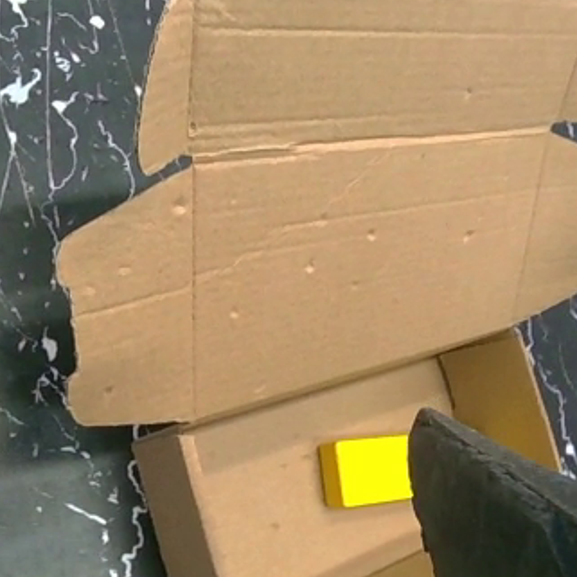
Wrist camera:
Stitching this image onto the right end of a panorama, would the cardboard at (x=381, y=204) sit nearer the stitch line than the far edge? no
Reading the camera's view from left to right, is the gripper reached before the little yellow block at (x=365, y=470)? yes
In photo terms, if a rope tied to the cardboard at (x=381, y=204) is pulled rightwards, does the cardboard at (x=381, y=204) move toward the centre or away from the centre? away from the centre
